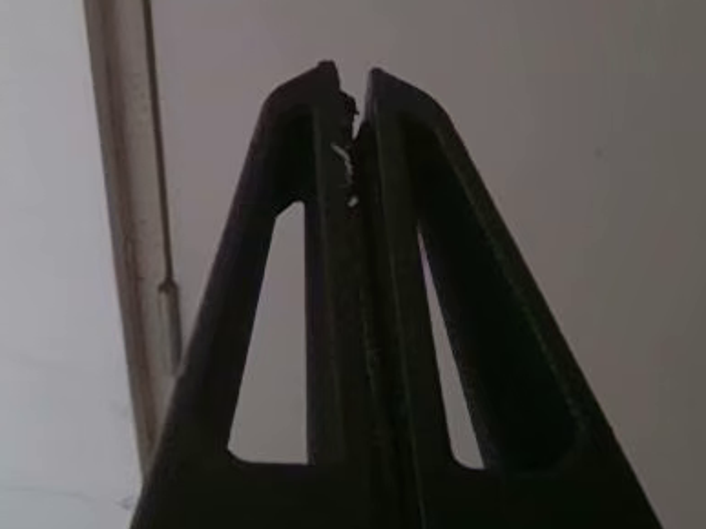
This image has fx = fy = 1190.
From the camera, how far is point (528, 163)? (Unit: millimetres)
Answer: That's 813mm.
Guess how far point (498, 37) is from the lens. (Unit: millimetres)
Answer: Looks like 746mm.
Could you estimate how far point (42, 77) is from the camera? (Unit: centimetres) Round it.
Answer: Depth: 76cm.
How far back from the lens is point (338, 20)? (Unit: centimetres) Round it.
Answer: Somewhere near 75cm.
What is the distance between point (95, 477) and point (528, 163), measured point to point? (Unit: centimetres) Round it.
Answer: That's roughly 51cm.
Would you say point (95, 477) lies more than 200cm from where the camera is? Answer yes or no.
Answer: No.
